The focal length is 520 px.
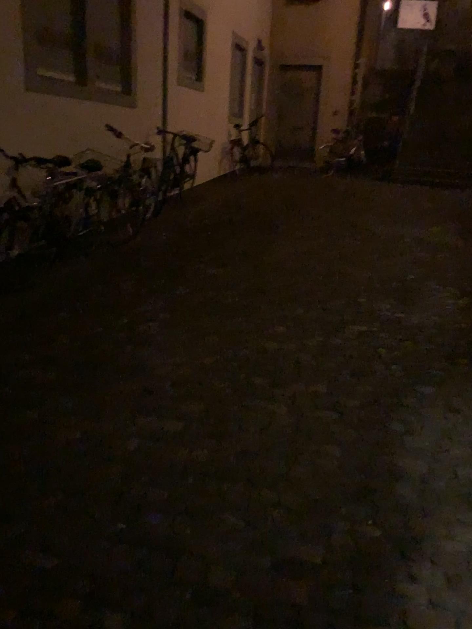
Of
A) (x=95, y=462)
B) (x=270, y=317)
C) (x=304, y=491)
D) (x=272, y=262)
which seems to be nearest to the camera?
(x=304, y=491)

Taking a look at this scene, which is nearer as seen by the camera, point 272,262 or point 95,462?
point 95,462

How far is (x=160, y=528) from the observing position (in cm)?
184

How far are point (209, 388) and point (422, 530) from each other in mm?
1270

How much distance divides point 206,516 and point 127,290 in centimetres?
260

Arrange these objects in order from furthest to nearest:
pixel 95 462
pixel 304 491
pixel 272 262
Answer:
pixel 272 262 → pixel 95 462 → pixel 304 491

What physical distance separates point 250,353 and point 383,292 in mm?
1558

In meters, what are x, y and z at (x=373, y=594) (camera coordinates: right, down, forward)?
(0.42, 0.87, 1.58)

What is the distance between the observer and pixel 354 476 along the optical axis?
82.3 inches

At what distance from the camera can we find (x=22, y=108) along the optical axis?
14.4 feet

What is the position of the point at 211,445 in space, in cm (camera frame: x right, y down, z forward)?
(-10, 60, 230)

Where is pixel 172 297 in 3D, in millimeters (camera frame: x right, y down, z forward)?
(-490, -80, 4059)

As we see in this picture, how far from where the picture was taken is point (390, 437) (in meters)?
2.34

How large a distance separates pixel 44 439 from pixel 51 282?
2.29 metres

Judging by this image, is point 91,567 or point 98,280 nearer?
point 91,567

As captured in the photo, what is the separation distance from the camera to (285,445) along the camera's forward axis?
229 cm

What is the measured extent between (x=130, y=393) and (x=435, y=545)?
5.20 ft

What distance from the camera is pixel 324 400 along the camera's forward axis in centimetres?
264

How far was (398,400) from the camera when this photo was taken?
264 centimetres

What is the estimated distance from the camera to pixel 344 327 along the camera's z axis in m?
3.50

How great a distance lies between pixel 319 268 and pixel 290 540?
3.31 meters

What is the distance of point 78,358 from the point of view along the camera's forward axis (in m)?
3.07

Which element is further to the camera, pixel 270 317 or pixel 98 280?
pixel 98 280
